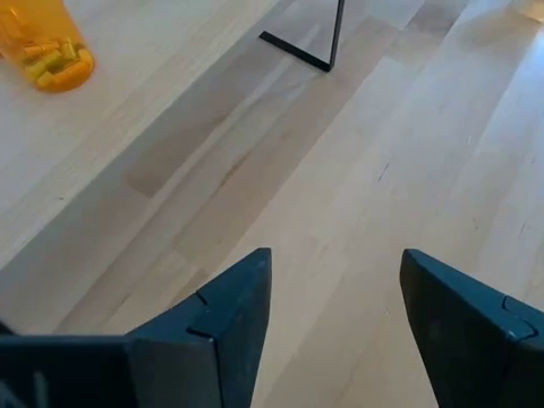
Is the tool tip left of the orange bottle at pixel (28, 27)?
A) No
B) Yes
A)
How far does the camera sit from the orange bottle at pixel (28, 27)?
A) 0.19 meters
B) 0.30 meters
A)
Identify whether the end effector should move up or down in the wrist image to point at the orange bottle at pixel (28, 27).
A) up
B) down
A)
